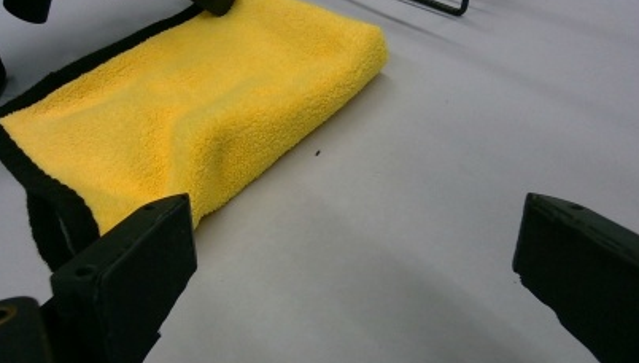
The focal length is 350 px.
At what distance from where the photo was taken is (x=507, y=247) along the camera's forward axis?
13.9 cm

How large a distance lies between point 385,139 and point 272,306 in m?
0.098

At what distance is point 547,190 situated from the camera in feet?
0.495

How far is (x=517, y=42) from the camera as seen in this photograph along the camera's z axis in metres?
0.209

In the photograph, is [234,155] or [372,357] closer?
[372,357]

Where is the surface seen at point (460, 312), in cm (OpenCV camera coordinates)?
(5.3, 4.9, 12.8)

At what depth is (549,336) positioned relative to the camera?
0.120 meters

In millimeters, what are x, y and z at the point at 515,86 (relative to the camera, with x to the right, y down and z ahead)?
(108, -52, 188)

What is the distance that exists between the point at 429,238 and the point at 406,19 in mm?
163

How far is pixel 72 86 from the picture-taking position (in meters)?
0.207

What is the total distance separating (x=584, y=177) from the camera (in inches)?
5.99

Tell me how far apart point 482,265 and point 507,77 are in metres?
0.115

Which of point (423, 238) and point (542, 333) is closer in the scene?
point (542, 333)

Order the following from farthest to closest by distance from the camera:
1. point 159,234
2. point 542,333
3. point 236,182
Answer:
point 236,182
point 542,333
point 159,234

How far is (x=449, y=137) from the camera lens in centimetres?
17.5

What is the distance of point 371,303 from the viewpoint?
13.5cm

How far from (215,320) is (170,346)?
19mm

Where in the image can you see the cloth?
(201,104)
